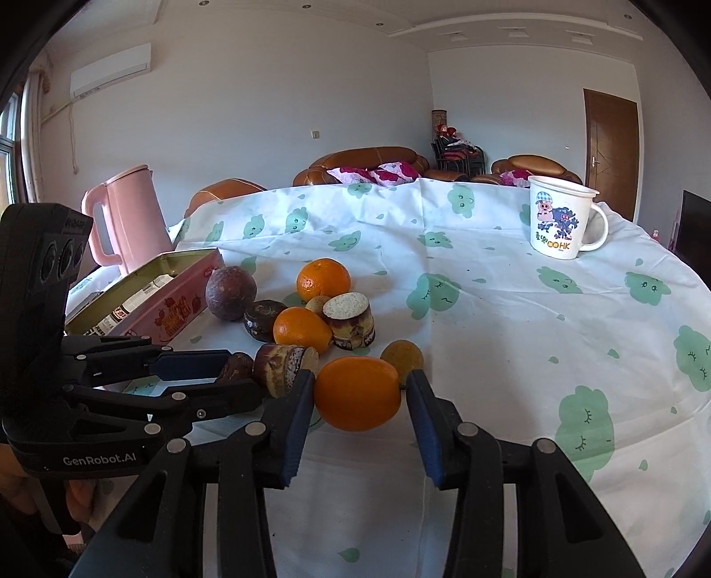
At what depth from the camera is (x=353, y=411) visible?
104 mm

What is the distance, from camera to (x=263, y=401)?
146 mm

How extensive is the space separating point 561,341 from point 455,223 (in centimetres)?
27.3

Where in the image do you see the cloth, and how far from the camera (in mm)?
[489, 338], 178 mm

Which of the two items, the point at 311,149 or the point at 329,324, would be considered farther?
the point at 311,149

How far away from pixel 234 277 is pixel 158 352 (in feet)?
0.320

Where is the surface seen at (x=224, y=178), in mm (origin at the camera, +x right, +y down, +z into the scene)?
(-1264, -1193, 2128)

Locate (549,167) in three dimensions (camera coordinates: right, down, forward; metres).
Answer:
(2.515, -1.836, 2.617)

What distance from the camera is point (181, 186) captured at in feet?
6.146

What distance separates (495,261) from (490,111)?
446.9 centimetres

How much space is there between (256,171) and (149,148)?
1125 mm

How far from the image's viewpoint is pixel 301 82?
2188 millimetres

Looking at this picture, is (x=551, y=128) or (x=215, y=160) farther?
(x=551, y=128)

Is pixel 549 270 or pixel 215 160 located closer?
pixel 549 270

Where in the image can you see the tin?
(187, 262)

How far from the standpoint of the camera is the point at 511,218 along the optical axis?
361 mm

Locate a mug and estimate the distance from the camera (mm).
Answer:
[562,218], 250 mm

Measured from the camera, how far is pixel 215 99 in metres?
1.719

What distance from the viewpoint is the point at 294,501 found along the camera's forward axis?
101 millimetres

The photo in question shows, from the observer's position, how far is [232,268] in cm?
22.2
